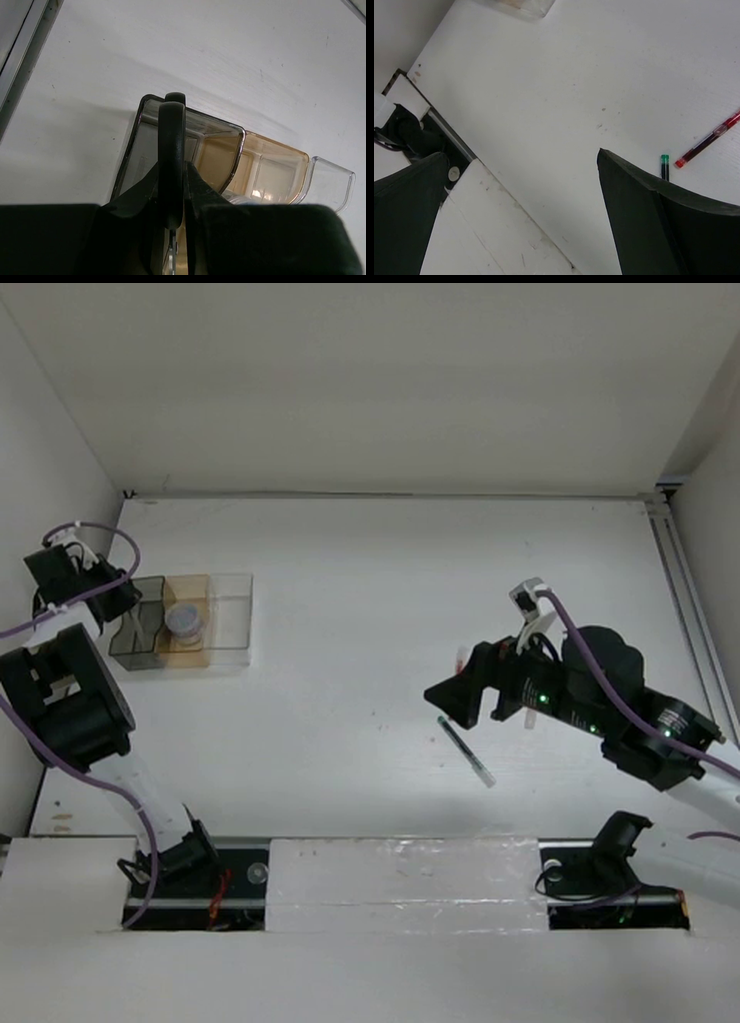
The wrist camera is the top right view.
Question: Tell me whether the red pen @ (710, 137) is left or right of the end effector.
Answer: Right for the red pen @ (710, 137).

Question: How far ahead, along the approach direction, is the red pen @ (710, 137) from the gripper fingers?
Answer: Around 11.3 cm to go.

